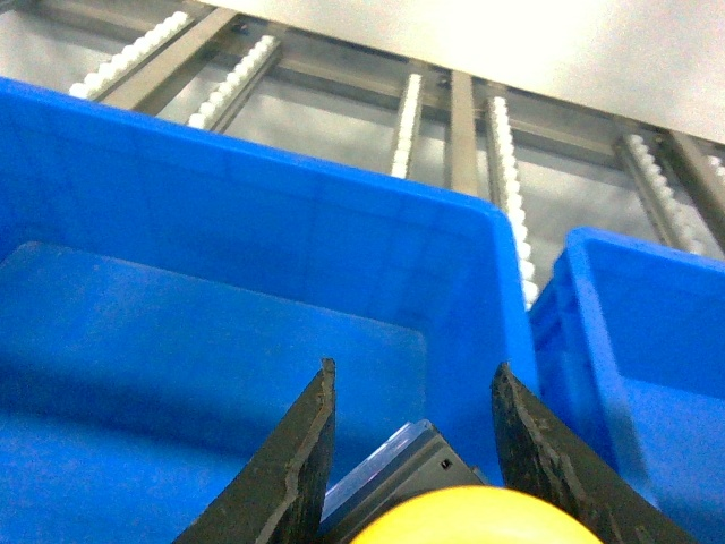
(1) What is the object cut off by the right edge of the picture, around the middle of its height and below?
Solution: It is a blue open-topped bin, only partly in view.
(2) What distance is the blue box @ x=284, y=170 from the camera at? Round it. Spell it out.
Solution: Thirty-four centimetres.
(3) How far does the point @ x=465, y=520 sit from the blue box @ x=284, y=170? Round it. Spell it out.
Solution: Thirty-one centimetres.
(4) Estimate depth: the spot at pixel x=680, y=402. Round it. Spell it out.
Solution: Forty-seven centimetres.
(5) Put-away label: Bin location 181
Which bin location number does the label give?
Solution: The label gives bin location 181.
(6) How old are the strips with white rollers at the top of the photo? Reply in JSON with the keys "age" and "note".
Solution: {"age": null, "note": "The age of the roller strips can't be told from the photo."}
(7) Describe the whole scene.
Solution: A gripper with two dark fingers reaches in from the bottom of the view, with a rounded yellow-orange thing in front of it. Beyond it are blue open bins side by side. Behind the bins are metal rails and strips lined with small white rollers, with a pale surface above.
